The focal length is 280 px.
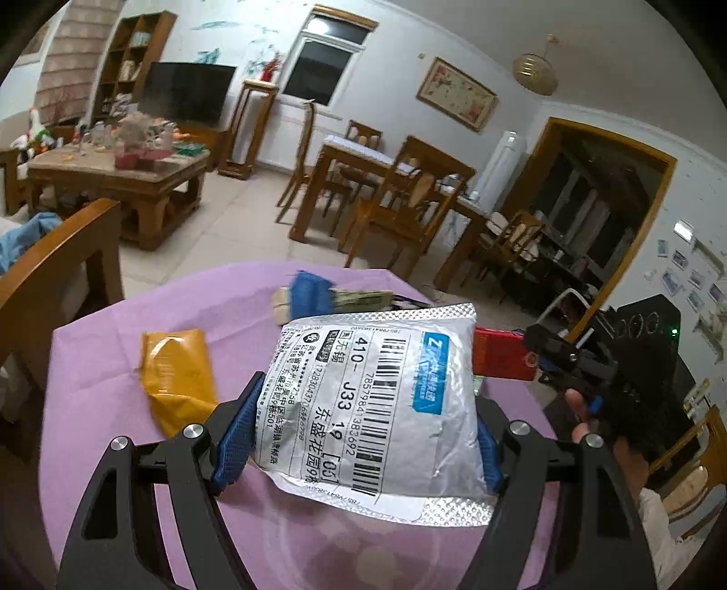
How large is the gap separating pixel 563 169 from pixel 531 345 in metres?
5.139

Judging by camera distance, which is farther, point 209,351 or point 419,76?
point 419,76

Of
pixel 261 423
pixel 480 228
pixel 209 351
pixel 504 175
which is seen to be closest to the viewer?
pixel 261 423

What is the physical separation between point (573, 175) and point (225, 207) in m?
5.227

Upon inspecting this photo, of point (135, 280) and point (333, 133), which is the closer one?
point (135, 280)

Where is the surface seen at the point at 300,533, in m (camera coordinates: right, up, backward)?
(-0.037, -0.149, -0.136)

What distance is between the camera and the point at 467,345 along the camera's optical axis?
0.320 feet

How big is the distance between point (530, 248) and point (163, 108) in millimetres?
4463

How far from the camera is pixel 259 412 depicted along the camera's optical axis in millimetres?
92

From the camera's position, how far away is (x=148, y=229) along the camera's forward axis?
1226 mm

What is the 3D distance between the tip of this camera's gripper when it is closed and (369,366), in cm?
3.9

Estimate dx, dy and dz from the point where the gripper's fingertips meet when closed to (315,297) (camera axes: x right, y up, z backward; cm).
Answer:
(-4.1, 4.2, -14.5)

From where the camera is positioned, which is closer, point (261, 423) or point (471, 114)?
point (261, 423)

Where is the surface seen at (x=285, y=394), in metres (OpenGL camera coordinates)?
(-0.025, -0.031, -0.094)

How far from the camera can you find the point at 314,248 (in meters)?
2.093

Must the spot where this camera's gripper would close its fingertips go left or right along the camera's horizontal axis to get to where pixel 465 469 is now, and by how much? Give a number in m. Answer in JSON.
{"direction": "right", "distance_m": 0.032}

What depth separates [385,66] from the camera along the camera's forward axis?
2497mm

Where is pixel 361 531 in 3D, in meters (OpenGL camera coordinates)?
(0.003, -0.159, -0.149)

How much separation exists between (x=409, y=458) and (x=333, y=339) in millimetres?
52

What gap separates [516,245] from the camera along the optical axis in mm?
2656

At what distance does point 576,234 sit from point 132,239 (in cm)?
635.7

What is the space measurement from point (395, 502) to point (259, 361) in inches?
7.71

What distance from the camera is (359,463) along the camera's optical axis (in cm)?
7.7

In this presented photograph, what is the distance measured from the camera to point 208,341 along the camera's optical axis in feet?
0.744

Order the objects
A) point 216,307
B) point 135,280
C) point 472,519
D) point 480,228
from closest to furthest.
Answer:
1. point 472,519
2. point 216,307
3. point 135,280
4. point 480,228

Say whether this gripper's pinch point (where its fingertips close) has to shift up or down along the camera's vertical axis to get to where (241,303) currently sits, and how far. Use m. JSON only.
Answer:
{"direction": "up", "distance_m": 0.037}

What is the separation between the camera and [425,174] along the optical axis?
1401mm
